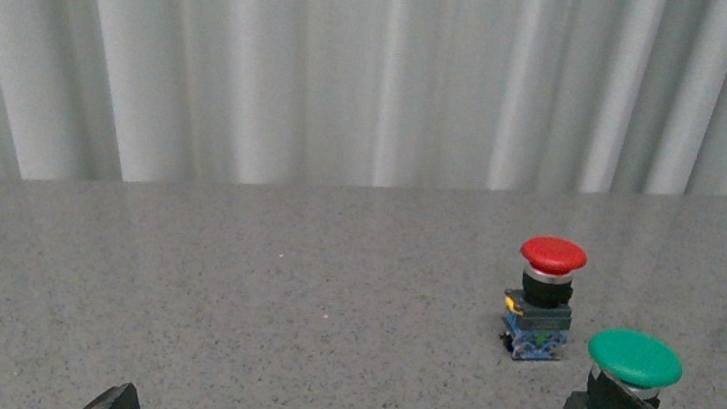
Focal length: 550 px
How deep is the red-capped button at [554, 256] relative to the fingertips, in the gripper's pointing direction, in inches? The red-capped button at [554, 256]: 8.4 inches.
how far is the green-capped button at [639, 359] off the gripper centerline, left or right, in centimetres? Just about 14.0 centimetres to the right.
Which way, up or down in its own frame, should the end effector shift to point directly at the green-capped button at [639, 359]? It's down.
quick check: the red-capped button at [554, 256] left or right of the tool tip right
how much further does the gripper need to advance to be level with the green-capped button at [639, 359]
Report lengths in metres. Still 0.113 metres.
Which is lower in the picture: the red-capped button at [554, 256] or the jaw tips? The jaw tips are lower in the picture.
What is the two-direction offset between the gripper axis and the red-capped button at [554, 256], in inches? Move the gripper 5.6 inches to the right and 3.3 inches down.
